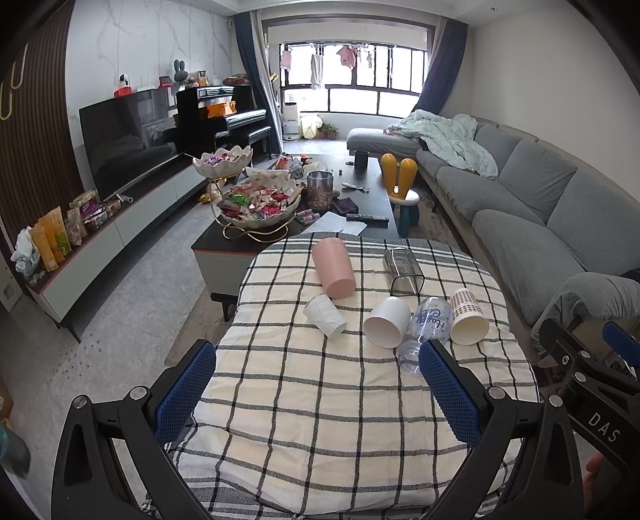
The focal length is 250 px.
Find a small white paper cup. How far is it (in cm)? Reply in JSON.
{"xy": [321, 311], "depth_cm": 38.9}
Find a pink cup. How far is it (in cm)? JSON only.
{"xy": [334, 269], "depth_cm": 44.4}
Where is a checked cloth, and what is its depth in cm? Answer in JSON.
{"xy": [303, 423], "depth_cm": 28.9}
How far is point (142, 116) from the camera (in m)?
1.314
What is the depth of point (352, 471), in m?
0.233
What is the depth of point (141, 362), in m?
0.817
